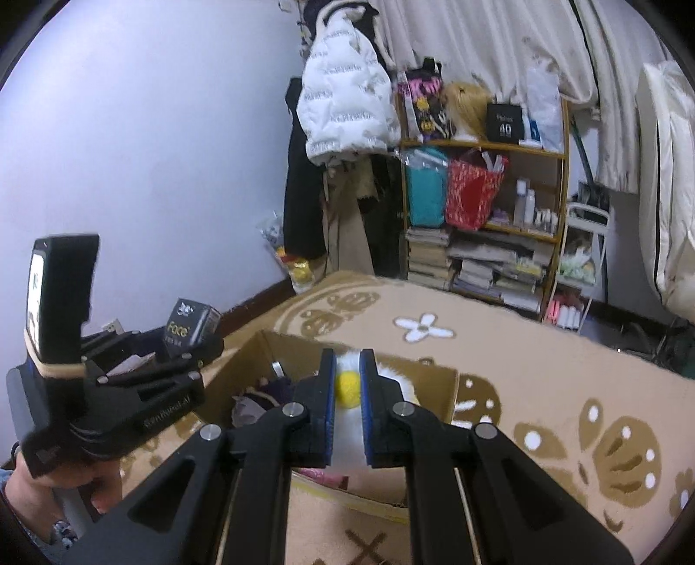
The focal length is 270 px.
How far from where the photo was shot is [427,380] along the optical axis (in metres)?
0.26

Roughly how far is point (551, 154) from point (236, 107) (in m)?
1.35

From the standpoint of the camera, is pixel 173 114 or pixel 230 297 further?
pixel 230 297

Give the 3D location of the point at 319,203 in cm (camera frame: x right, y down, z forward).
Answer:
(-12.0, -36.9, 112.2)

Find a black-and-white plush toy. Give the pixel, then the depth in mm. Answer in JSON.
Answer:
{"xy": [348, 430], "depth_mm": 106}

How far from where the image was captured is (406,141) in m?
0.98

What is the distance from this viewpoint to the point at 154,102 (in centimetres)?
69.0

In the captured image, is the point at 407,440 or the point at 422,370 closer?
the point at 407,440

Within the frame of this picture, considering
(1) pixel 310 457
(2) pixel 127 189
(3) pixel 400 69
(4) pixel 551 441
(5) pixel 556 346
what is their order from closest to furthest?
(1) pixel 310 457 → (4) pixel 551 441 → (5) pixel 556 346 → (2) pixel 127 189 → (3) pixel 400 69

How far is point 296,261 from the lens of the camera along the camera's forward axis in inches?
50.34

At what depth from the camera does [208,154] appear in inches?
38.15

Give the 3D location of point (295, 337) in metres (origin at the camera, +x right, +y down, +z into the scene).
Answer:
(-0.062, 0.060, 0.313)

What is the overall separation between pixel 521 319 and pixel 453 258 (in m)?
0.72

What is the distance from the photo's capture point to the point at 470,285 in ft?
3.67

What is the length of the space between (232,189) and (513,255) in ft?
4.24

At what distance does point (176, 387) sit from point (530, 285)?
4.053 ft

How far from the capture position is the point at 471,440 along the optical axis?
0.06 meters

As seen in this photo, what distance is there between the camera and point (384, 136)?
83.9cm

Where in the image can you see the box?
[451, 383]
